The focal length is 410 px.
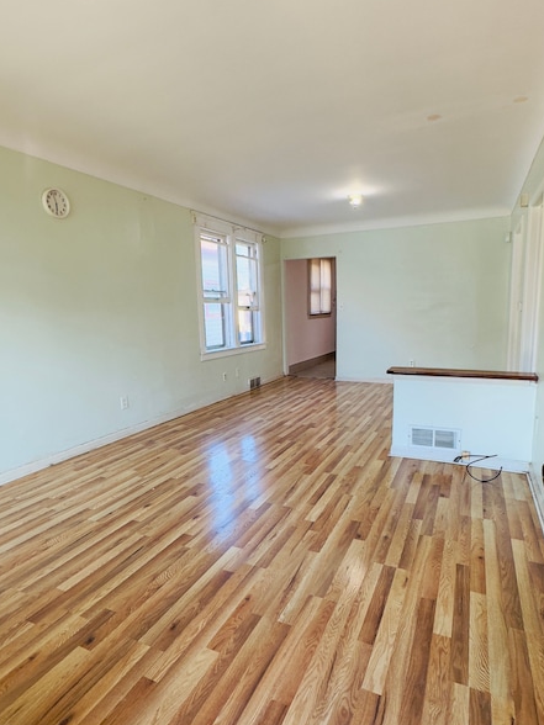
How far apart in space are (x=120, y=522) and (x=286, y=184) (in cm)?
371

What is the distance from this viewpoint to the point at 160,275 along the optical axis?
4628mm

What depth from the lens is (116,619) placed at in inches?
67.1

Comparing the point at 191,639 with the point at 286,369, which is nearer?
the point at 191,639

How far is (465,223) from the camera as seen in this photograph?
593 cm

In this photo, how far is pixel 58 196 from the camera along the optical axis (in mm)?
3476

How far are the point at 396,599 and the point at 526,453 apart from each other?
1.89m

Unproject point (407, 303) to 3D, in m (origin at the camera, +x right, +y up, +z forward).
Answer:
(2.13, 0.90, 6.40)

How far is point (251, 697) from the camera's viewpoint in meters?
1.33

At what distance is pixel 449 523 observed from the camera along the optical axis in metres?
2.39

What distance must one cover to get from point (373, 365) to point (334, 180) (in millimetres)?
3251

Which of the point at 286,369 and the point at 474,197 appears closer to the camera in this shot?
the point at 474,197

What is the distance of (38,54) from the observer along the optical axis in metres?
2.18

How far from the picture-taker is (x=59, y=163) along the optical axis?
3483 millimetres

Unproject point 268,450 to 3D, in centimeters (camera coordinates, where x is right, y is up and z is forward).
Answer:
(-3, -82, 371)

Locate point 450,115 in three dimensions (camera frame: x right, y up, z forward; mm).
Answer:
(1264, 1740, 2925)

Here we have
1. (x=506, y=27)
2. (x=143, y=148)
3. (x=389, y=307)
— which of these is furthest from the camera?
(x=389, y=307)

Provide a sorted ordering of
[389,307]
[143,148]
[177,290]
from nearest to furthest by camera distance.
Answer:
[143,148] → [177,290] → [389,307]

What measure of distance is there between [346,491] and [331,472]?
34 cm

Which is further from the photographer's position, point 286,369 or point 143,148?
point 286,369

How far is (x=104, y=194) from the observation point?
3901 mm

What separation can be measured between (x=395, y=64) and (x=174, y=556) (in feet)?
9.67

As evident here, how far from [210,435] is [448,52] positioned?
138 inches
